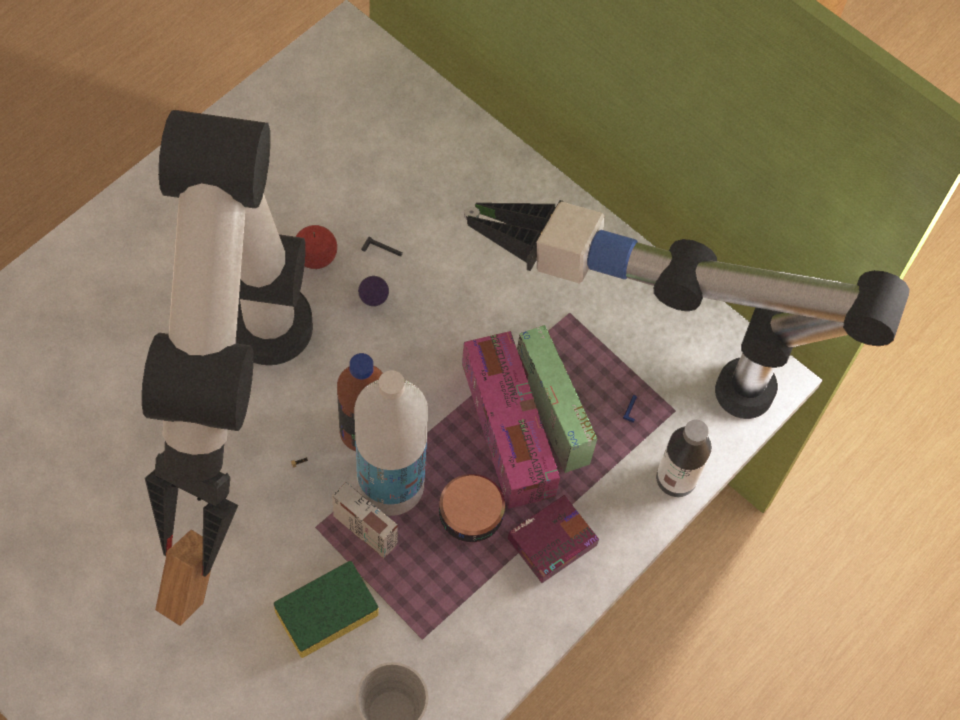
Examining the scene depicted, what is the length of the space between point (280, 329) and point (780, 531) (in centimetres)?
105.3

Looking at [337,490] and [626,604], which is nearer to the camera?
[337,490]

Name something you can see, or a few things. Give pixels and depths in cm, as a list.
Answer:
- box (556, 400): 210.5 cm
- block (183, 579): 180.9 cm

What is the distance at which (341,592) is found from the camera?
202.9 centimetres

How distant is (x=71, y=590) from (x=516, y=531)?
0.571 meters

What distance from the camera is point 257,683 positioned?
2007mm

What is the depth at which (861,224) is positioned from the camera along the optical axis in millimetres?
2038

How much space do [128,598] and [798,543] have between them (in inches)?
48.54

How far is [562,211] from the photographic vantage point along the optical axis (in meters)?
2.067

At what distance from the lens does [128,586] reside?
2.054 m

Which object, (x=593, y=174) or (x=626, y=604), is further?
(x=626, y=604)

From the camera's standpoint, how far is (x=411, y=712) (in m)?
1.997

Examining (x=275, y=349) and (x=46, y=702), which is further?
(x=275, y=349)

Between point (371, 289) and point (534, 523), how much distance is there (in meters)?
0.400

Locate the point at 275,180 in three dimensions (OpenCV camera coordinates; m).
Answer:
(-0.296, -0.260, 2.337)

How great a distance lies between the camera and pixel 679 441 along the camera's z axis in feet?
6.702

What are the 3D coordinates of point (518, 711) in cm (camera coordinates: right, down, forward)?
(6.2, 57.1, 262.0)

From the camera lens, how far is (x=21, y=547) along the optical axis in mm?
2069
